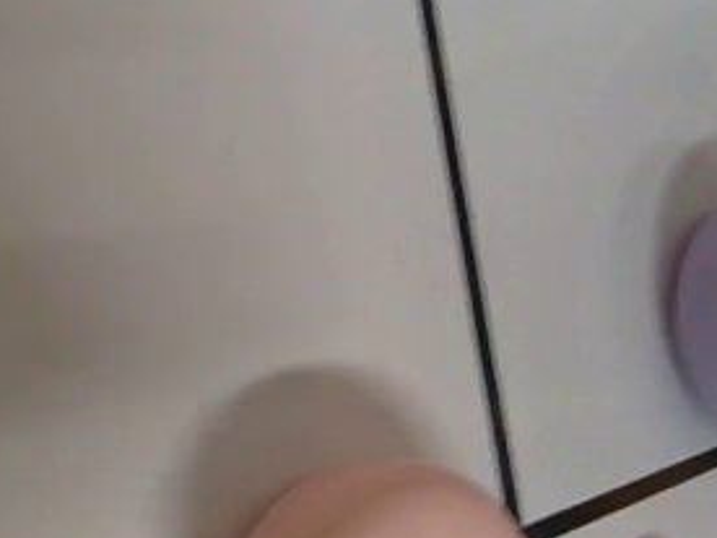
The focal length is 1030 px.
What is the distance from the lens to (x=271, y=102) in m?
0.146

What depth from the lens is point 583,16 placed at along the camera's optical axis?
19.5 centimetres

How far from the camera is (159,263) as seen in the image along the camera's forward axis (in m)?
0.132

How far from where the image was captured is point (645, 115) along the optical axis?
0.204 meters

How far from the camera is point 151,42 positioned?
0.134 metres

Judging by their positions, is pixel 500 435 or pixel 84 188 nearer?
pixel 84 188

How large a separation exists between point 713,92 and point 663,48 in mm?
17

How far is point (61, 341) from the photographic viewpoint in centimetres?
12.1

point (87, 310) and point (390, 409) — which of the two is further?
point (390, 409)

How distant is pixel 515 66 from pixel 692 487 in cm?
8.6

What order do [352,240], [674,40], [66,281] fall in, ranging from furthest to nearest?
[674,40], [352,240], [66,281]

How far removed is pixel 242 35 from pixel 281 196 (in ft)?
0.076

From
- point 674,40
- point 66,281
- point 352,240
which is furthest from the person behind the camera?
point 674,40

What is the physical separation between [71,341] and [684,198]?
13.3cm

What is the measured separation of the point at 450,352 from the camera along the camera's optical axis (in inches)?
6.45

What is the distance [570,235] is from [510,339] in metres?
0.025

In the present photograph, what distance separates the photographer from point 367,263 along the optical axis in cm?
15.5

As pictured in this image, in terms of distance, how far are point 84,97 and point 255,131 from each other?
0.026 m

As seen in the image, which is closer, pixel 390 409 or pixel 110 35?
pixel 110 35

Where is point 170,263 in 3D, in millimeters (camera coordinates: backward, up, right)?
(-133, 1, -25)

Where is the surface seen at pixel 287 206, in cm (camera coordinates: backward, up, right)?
(-14.6, 0.9, -1.0)

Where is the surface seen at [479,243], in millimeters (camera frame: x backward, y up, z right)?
(-171, 4, 19)

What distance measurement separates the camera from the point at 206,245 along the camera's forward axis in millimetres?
136
